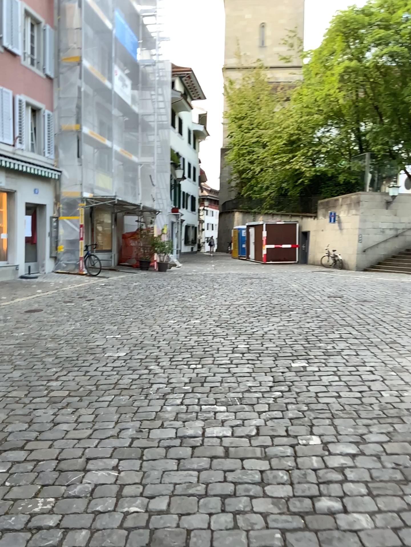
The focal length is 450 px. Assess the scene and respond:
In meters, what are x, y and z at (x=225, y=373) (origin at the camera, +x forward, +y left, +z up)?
(4.11, -0.17, -0.92)

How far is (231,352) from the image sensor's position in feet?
15.8

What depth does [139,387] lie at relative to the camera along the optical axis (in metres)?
3.80

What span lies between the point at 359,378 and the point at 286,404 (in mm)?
881

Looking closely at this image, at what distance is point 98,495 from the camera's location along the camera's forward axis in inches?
88.5

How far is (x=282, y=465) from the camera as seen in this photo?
2480 millimetres

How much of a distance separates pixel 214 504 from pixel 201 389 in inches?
61.6

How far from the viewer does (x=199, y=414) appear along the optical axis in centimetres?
319

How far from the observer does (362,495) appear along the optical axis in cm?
219

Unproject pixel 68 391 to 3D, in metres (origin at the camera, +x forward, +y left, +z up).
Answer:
(3.74, 1.13, -0.98)

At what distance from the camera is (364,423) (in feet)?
9.71

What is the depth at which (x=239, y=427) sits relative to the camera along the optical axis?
297 cm

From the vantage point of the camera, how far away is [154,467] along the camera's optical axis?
2490mm

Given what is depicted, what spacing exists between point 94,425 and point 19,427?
0.52m

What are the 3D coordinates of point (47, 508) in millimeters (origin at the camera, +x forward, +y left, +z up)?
(2166, 758, -1129)
